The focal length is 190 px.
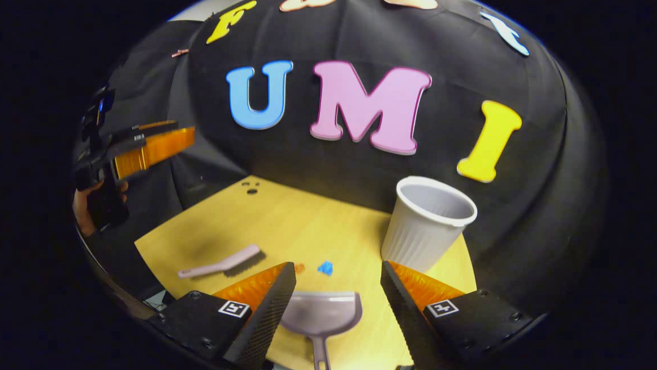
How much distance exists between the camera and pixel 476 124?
0.857ft

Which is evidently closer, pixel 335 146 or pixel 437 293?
pixel 437 293

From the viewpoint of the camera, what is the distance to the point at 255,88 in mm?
410

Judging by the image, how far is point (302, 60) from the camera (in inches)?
12.91

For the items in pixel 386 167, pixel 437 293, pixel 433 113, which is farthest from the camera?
pixel 386 167

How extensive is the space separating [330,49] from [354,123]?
0.213 m

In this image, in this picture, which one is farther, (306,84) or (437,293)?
(306,84)

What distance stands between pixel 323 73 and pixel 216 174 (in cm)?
59.1

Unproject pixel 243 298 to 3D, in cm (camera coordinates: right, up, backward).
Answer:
(-5.0, -7.3, -7.6)

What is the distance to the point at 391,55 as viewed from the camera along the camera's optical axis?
0.259m

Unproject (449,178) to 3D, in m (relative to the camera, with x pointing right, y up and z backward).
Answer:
(0.281, 0.018, -0.352)

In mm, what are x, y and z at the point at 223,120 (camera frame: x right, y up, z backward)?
(-369, 252, -516)

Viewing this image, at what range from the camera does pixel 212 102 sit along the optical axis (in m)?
0.485

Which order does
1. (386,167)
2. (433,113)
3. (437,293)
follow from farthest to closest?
(386,167) → (433,113) → (437,293)

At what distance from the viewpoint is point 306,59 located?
0.324 m

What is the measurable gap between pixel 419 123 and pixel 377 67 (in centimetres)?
15.9

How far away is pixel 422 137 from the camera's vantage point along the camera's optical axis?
334 mm

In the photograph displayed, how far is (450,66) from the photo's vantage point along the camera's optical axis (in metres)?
0.221

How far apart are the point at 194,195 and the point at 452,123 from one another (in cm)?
93.9

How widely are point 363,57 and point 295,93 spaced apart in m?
0.187

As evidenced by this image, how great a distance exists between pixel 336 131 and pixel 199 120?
0.537 m

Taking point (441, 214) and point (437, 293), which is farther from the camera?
point (441, 214)

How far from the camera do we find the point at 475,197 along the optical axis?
338 mm
